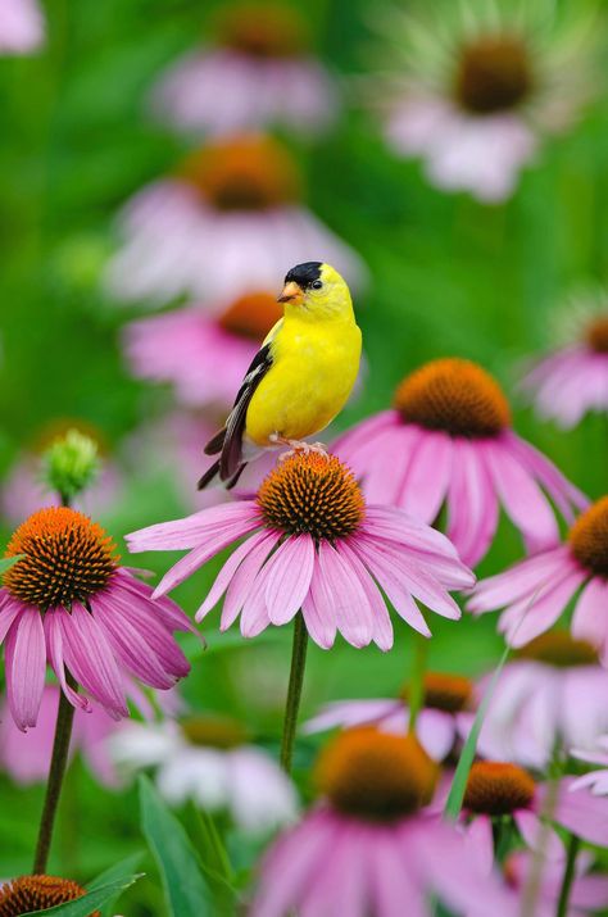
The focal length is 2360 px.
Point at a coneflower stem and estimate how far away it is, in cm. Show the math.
Pixel: (55, 777)
Opposite edges: (35, 875), (68, 672)
Size in the image = √((68 - 35)² + (875 - 672)²) = 206 px
True size ≈ 8.2 cm
Depth = focal length · true size / size in the image = 2360 · 8.2 / 206 = 93.9 cm
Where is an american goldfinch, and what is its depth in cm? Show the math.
Pixel: (291, 372)
Opposite edges: (230, 485), (343, 280)
Size in the image = √((343 - 230)² + (485 - 280)²) = 234 px
True size ≈ 10.0 cm
Depth = focal length · true size / size in the image = 2360 · 10.0 / 234 = 100.9 cm
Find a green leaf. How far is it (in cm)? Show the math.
Pixel: (471, 747)
Opposite edges: (448, 817), (506, 647)
Size in the image = √((506 - 448)² + (817 - 647)²) = 180 px
True size ≈ 6.9 cm
Depth = focal length · true size / size in the image = 2360 · 6.9 / 180 = 90.5 cm
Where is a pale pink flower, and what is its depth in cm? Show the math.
Pixel: (314, 558)
Opposite edges: (130, 535), (471, 579)
Size in the image = √((471 - 130)² + (579 - 535)²) = 344 px
True size ≈ 14.1 cm
Depth = focal length · true size / size in the image = 2360 · 14.1 / 344 = 96.7 cm
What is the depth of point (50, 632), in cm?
94.2
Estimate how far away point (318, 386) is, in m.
1.000
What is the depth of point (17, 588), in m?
0.962
